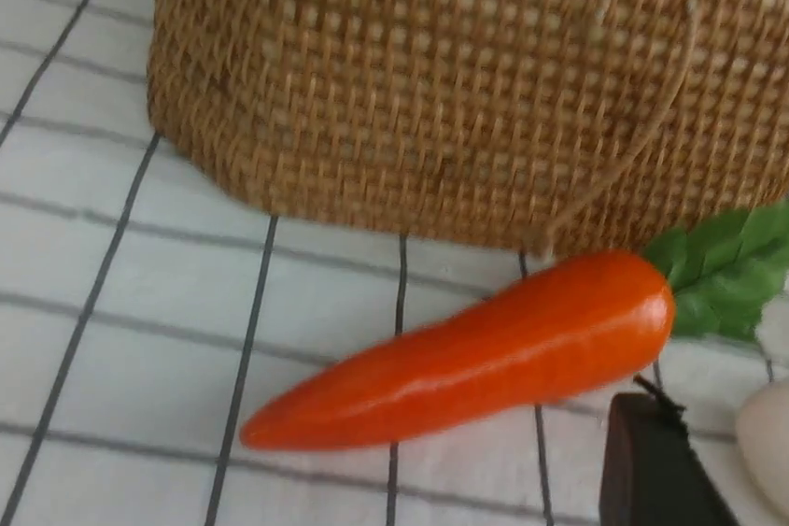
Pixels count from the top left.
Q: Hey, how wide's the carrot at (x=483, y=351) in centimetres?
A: 3.2 cm.
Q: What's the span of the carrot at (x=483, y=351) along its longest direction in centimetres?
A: 13.8 cm.
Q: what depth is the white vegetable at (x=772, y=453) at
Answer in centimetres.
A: 26.9 cm.
